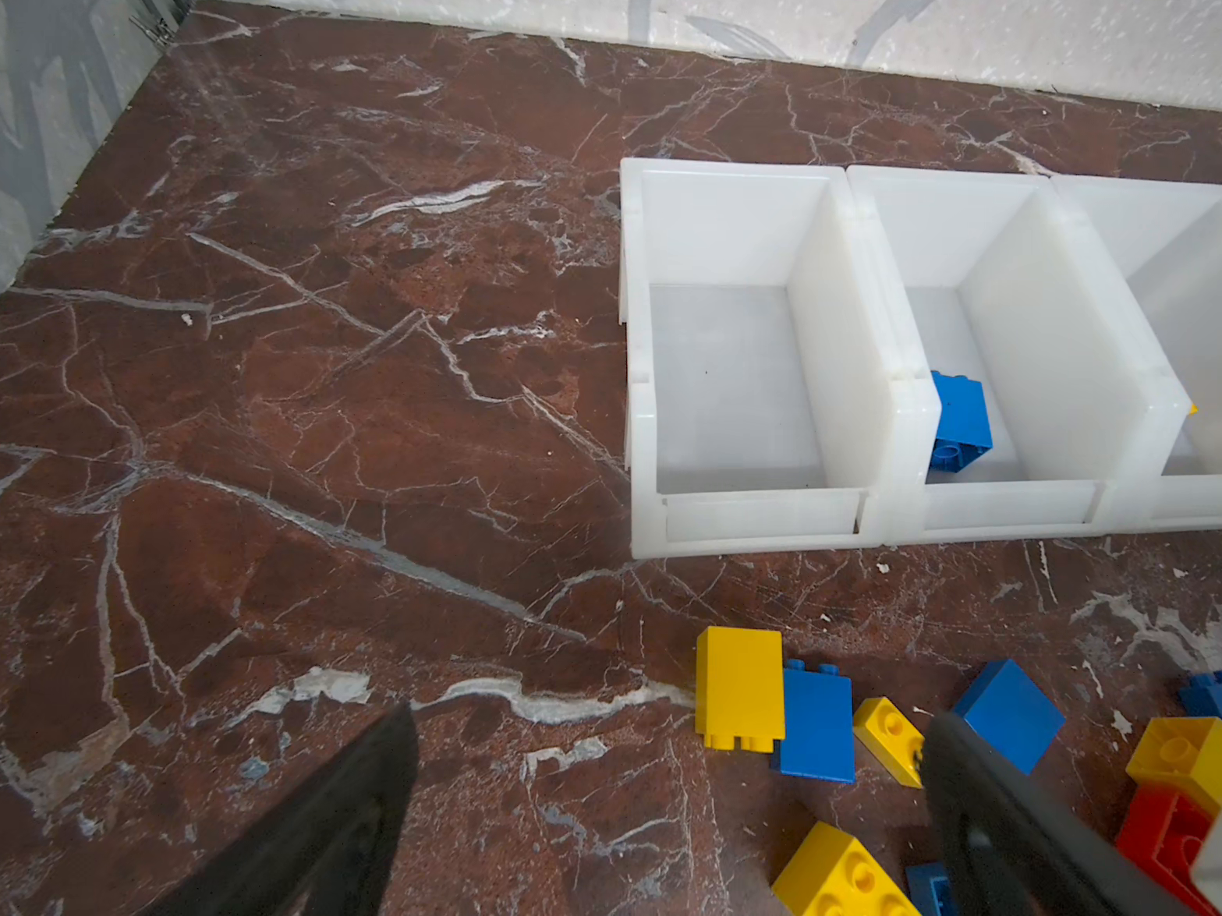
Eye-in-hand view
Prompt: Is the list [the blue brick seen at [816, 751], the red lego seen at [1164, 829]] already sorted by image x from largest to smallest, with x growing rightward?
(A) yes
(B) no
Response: B

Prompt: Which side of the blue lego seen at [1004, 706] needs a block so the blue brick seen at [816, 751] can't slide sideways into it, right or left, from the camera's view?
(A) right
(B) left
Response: B

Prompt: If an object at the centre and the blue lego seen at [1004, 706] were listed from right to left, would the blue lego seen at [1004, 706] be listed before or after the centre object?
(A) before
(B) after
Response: A

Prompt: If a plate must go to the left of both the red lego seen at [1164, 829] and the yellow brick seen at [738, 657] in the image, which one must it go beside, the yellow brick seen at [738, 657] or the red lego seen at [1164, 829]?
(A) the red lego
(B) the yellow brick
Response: B

